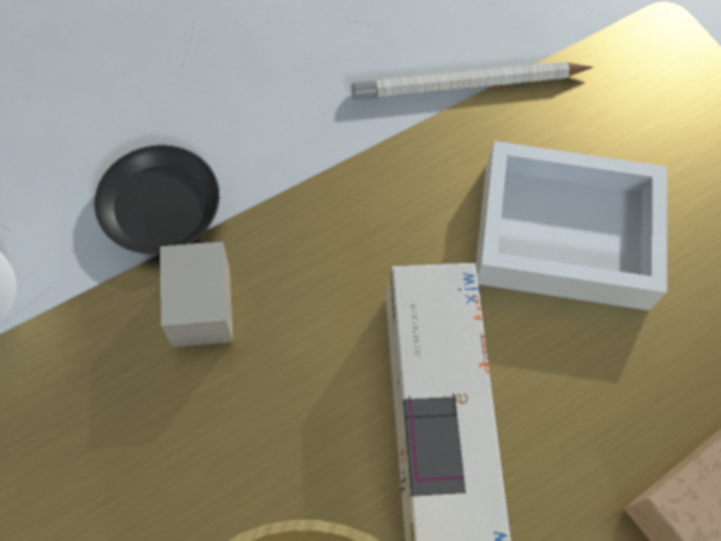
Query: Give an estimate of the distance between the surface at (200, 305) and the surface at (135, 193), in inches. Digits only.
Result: 3.0
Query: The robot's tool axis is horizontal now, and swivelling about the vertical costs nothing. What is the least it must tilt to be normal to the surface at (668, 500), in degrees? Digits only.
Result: 90
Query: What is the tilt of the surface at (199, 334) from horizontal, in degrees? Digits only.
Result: 90
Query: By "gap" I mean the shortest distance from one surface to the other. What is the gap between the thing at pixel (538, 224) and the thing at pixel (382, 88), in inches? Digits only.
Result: 1.6
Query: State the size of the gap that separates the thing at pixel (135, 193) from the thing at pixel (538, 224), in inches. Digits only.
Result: 4.5
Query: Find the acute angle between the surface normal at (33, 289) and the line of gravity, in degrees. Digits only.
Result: 0
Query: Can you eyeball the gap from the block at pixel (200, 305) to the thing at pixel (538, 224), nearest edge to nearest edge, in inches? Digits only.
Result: 4.1
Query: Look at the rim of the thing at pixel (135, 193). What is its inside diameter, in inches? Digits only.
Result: 2.1
